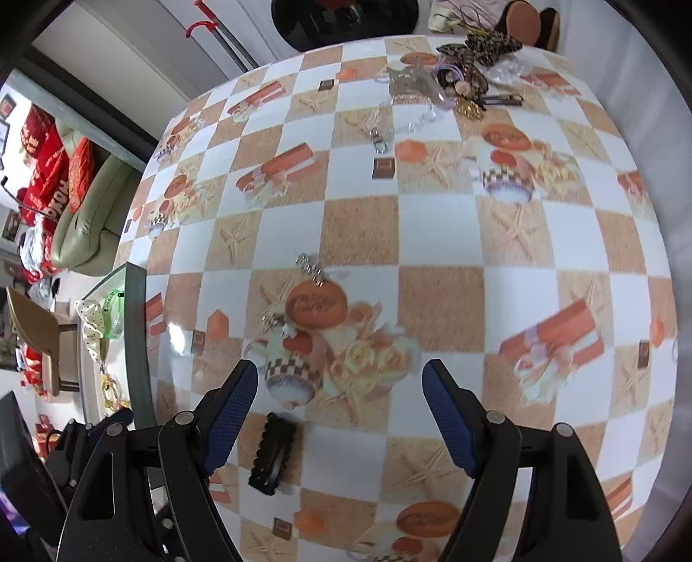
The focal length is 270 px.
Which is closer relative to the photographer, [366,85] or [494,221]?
[494,221]

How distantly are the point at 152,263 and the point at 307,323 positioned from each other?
0.25 metres

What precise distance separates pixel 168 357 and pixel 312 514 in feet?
0.73

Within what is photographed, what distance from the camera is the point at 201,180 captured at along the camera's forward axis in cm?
29.7

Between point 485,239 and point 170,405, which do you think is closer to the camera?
point 485,239

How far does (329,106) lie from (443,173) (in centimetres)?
16.6

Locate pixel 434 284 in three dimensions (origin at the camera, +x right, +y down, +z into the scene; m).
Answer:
(0.070, -0.008, 0.188)

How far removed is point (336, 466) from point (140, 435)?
159mm

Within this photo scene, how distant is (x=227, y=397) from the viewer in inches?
3.36

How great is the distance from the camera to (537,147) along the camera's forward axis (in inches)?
7.03

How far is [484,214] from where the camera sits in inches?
7.31

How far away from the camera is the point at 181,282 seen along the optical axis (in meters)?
0.27

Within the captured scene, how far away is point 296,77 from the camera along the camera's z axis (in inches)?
11.44

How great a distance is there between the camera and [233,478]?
0.20 m

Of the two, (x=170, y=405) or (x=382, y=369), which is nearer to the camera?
(x=382, y=369)

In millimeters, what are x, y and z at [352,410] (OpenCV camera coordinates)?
(10, 86, 186)

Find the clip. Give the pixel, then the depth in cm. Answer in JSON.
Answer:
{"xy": [273, 454], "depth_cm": 18.7}

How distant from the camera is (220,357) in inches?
9.04
